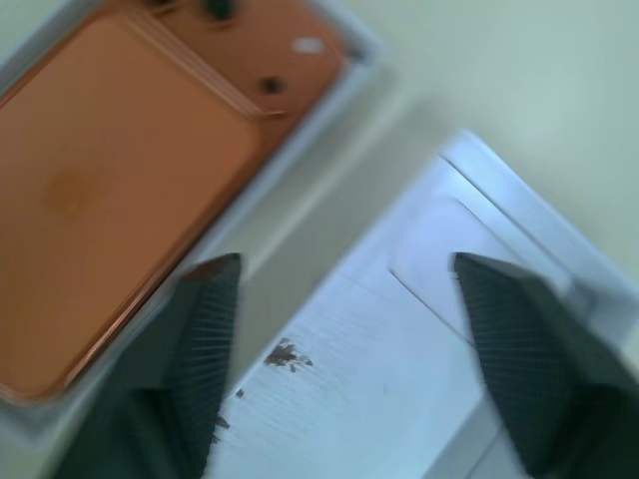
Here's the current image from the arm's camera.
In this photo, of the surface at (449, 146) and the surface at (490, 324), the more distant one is the surface at (449, 146).
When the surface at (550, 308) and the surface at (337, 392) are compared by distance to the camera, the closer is the surface at (550, 308).
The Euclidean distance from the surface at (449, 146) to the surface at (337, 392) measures 111mm.
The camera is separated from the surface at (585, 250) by 166mm.
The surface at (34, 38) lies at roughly 152mm from the camera.
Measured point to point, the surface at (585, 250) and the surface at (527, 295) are 120mm apart.
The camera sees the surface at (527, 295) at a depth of 73mm.
